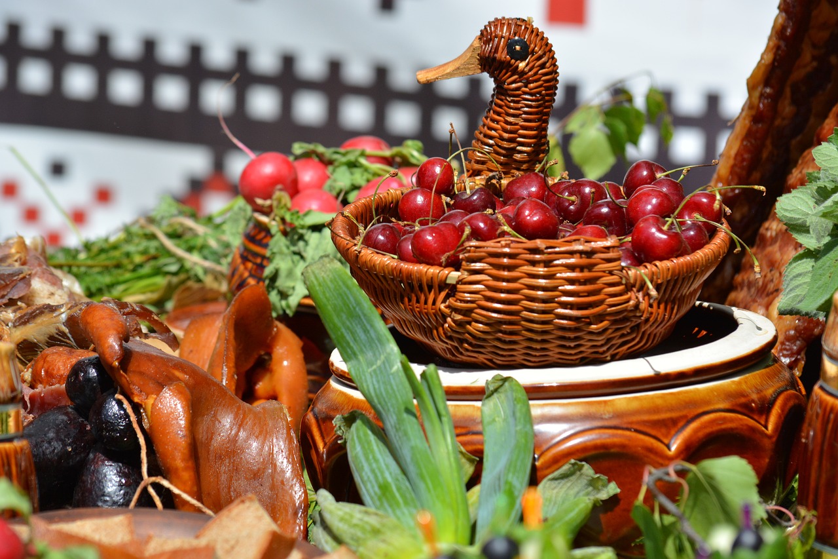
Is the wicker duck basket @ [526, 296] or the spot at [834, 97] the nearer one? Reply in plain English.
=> Of the wicker duck basket @ [526, 296] and the spot at [834, 97], the one in front from the camera's view is the wicker duck basket @ [526, 296].
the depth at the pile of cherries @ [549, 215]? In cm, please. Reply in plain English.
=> The pile of cherries @ [549, 215] has a depth from the camera of 48.4 cm.
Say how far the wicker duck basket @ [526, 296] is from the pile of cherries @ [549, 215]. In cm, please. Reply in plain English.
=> The distance from the wicker duck basket @ [526, 296] to the pile of cherries @ [549, 215] is 4.3 cm.
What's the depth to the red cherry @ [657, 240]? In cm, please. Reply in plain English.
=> In camera coordinates, the red cherry @ [657, 240] has a depth of 47.7 cm.
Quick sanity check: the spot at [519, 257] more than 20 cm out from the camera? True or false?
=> true
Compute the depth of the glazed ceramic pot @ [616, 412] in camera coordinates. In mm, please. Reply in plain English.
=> From where the picture was taken, the glazed ceramic pot @ [616, 412] is about 463 mm away.
